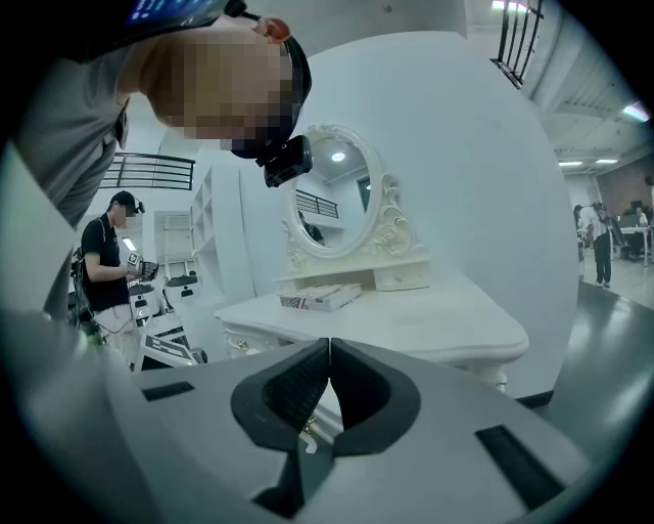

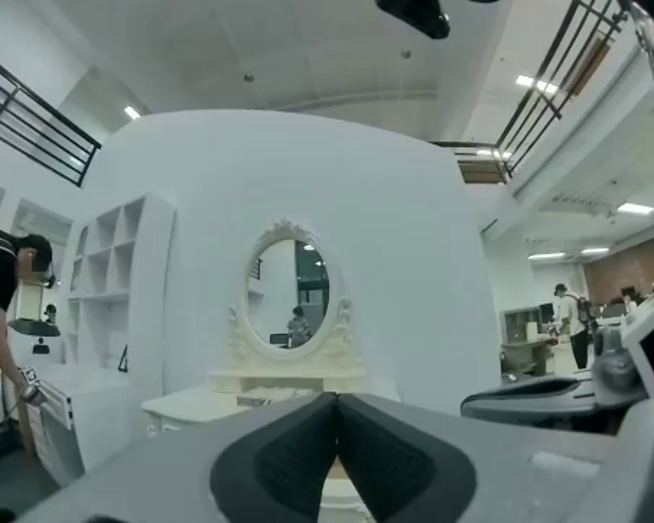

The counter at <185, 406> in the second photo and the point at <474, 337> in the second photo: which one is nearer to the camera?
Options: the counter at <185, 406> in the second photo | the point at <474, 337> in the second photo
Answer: the counter at <185, 406> in the second photo
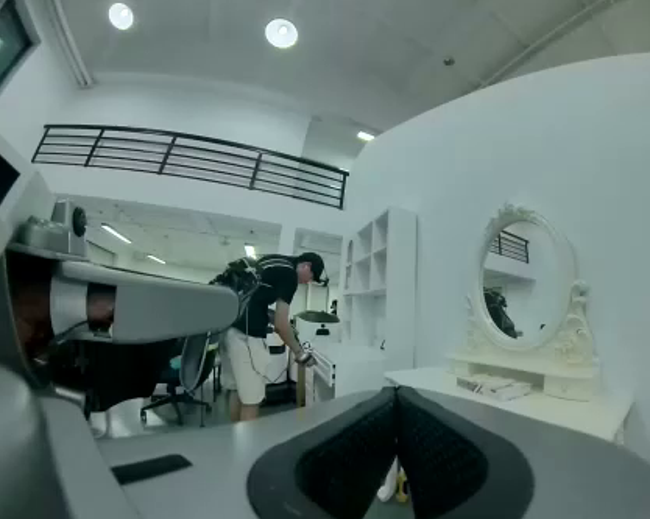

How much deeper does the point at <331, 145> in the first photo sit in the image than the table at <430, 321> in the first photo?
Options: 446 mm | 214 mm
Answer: 446 mm
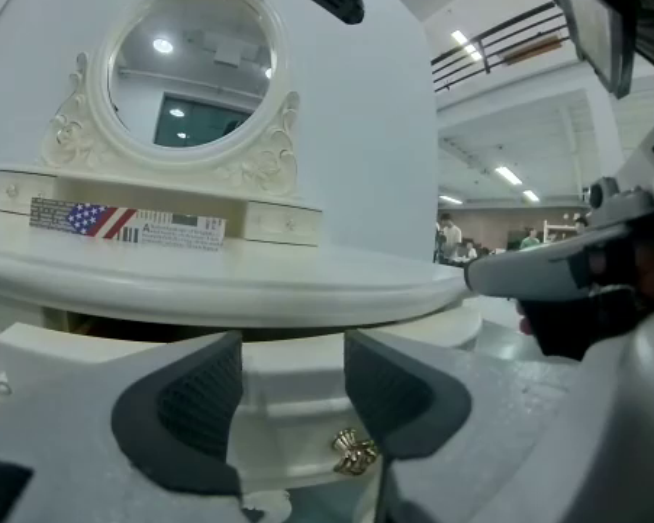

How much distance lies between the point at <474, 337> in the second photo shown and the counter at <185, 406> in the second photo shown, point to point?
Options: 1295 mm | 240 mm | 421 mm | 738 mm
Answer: 1295 mm
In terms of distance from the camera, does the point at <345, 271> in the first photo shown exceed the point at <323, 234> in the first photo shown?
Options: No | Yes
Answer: No
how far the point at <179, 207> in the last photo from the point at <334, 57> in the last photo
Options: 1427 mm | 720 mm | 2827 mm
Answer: 720 mm
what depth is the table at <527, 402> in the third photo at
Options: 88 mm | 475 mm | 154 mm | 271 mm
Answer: 475 mm
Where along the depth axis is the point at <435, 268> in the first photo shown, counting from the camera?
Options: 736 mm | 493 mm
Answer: 493 mm
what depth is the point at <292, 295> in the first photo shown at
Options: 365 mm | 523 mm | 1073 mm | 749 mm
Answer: 523 mm
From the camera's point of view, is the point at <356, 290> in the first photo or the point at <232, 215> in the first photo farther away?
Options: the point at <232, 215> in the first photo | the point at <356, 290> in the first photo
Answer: the point at <232, 215> in the first photo
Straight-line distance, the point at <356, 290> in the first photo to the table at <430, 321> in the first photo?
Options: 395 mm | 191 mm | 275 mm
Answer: 275 mm
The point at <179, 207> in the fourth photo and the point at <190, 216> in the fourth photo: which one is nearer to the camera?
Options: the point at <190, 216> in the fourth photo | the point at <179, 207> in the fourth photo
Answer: the point at <190, 216> in the fourth photo
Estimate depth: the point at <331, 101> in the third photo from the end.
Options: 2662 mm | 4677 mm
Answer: 4677 mm
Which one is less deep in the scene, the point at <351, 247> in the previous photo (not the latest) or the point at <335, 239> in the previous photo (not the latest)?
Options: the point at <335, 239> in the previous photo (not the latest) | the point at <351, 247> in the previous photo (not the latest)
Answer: the point at <351, 247> in the previous photo (not the latest)
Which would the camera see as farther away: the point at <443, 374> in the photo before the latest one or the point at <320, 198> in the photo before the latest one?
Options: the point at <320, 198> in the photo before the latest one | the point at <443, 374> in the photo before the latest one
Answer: the point at <320, 198> in the photo before the latest one
